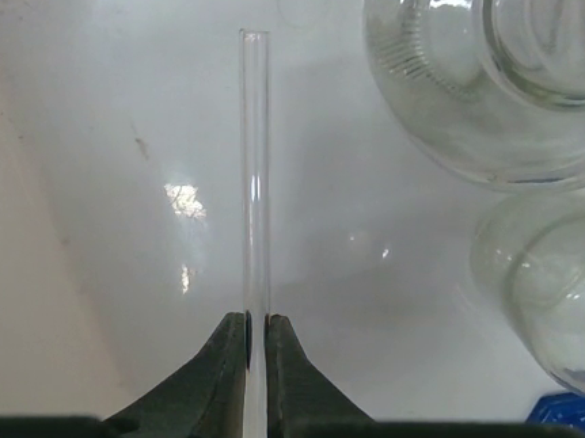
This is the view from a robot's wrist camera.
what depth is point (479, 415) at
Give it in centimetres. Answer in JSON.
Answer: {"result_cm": 19.3}
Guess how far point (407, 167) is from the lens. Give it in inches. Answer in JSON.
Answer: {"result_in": 6.6}
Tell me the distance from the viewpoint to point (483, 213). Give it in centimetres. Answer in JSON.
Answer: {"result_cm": 17.3}
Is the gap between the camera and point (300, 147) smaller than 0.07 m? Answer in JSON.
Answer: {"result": false}
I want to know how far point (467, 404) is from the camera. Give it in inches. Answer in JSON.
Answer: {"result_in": 7.6}
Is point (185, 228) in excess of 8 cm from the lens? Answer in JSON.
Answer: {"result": true}
